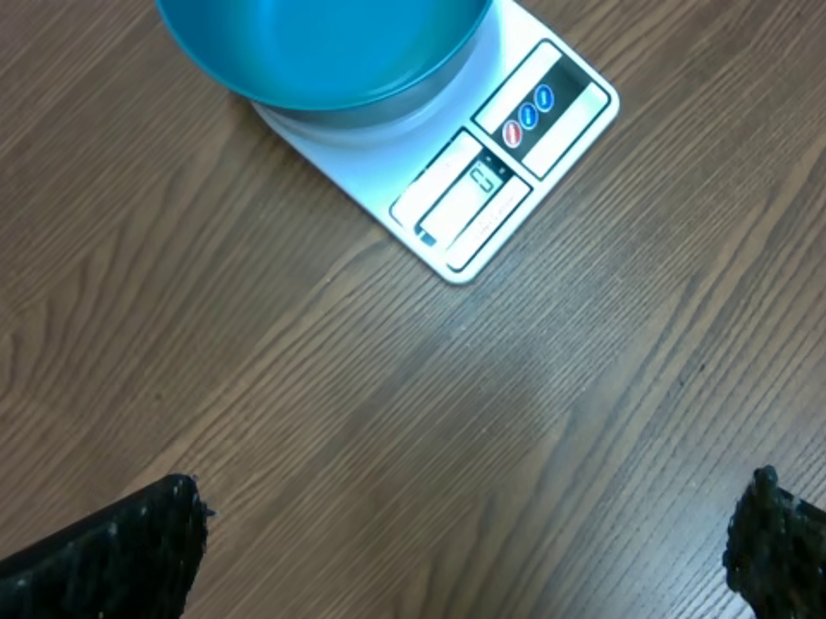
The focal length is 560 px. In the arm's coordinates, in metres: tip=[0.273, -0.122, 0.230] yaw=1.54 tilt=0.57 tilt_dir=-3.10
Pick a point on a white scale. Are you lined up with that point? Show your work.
White scale: pixel (449, 171)
Where the gripper would land: (490, 415)
Error right in the picture ≈ -0.025 m
Error up in the picture ≈ 0.141 m
Picture right, in the arm's axes = (cos(yaw), sin(yaw)) = (cos(1.54), sin(1.54)) = (0.031, 1.000)
Picture up, in the arm's axes = (-sin(yaw), cos(yaw)) = (-1.000, 0.031)
Move = error right × picture right + error up × picture up = -0.025 × (0.031, 1.000) + 0.141 × (-1.000, 0.031) = (-0.142, -0.021) m
Goal = tip + move = (0.273, -0.122) + (-0.142, -0.021) = (0.131, -0.143) m
Length of the move = √((-0.142)² + (-0.021)²) = 0.144 m
Lined up (within 0.02 m)? 0.144 ≥ 0.02, so no
